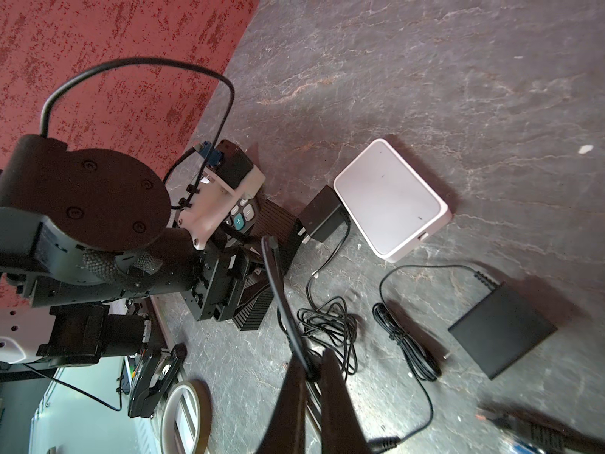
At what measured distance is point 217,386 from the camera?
1.107 ft

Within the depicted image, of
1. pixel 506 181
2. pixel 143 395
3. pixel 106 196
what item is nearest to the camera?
pixel 106 196

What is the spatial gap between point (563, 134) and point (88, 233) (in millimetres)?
314

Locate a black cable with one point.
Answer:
[284, 307]

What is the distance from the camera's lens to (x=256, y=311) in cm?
29.8

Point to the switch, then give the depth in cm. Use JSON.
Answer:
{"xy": [278, 222], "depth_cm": 31.2}

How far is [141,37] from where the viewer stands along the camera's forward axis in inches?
21.50

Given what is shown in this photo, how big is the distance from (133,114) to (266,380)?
610mm

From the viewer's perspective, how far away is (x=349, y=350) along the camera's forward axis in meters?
0.240

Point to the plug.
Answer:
(268, 243)

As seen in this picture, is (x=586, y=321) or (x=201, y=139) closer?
(x=586, y=321)

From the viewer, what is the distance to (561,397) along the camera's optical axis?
0.504 feet

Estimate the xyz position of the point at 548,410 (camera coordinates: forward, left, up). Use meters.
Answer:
(0.156, -0.151, -0.105)

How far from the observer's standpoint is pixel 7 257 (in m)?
0.146

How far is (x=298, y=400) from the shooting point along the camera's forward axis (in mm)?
70

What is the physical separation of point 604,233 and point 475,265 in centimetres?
7.4

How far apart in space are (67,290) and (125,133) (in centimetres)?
54.6

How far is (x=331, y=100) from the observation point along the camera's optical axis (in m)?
0.351

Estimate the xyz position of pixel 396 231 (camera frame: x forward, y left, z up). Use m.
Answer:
(0.222, -0.082, -0.004)
